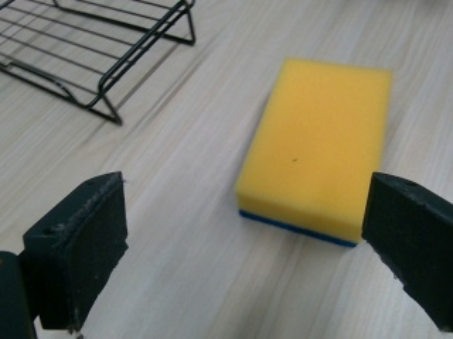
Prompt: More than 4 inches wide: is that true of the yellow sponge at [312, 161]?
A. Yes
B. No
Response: B

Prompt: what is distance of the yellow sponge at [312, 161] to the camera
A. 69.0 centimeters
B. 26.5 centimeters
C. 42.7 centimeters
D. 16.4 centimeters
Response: D

